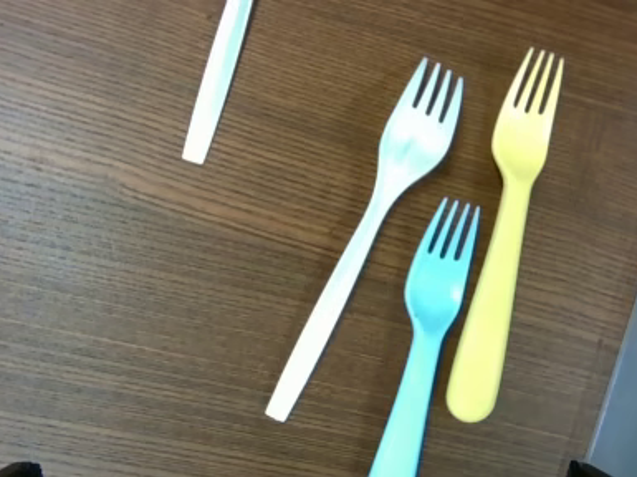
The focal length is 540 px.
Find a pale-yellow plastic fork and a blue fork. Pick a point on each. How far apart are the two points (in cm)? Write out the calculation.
Pale-yellow plastic fork: at (526, 115), depth ≈ 23.3 cm
Blue fork: at (439, 274), depth ≈ 22.8 cm
Offset across the image ≈ 8.0 cm
Depth offset = 23.3 - 22.8 = 0.5 cm
Total distance = √(offset across the image² + depth offset²) = √(8.0² + 0.5²) = 8.0 cm
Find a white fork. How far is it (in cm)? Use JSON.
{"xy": [421, 126], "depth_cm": 22.0}
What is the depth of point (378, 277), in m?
0.230
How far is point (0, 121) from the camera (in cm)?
21.3
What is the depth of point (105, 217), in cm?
21.7
